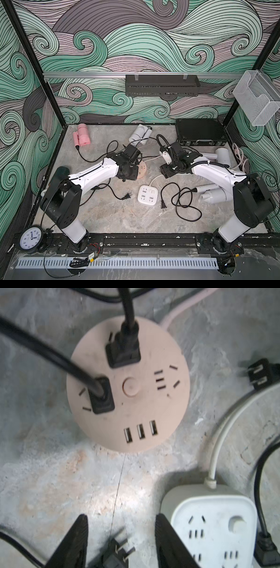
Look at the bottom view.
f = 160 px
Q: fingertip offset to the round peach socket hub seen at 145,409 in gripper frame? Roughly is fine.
right by 2 centimeters; up by 4 centimeters; forward by 7 centimeters
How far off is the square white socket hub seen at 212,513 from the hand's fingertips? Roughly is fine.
11 centimeters
